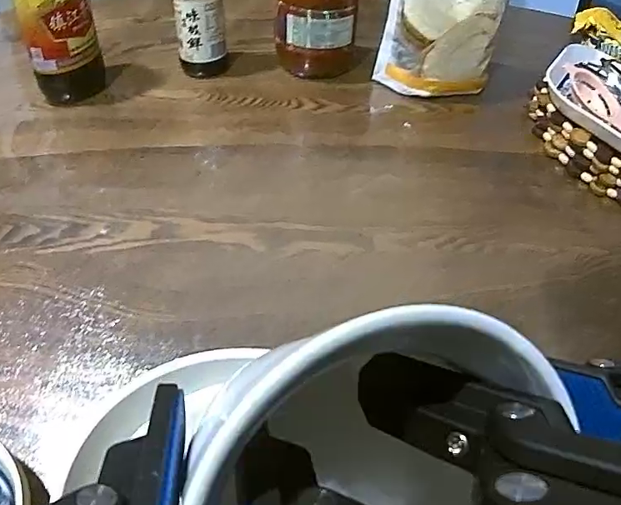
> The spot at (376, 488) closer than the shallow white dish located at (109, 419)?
yep
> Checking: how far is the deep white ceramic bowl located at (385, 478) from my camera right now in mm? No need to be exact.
119
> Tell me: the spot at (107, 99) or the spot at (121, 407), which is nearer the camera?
spot at (121, 407)
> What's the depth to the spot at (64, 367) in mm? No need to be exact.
246
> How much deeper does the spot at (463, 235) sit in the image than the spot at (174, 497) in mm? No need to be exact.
256
